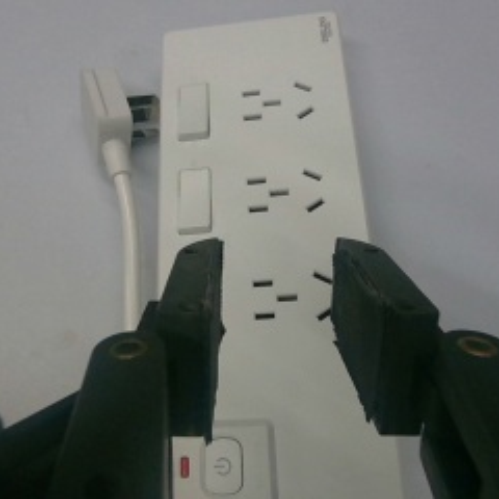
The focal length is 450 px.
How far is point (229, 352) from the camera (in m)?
0.171
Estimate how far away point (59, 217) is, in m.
0.224
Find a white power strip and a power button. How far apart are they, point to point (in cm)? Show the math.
White power strip: at (258, 171), depth ≈ 19.2 cm
Power button: at (225, 450), depth ≈ 15.9 cm
Difference across the image ≈ 10.4 cm
Depth difference = 19.2 - 15.9 = 3.3 cm
Straight-line distance = sqrt(difference across the image^2 + depth difference^2) = sqrt(10.4^2 + 3.3^2) = 10.9 cm
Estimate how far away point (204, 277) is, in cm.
8.8
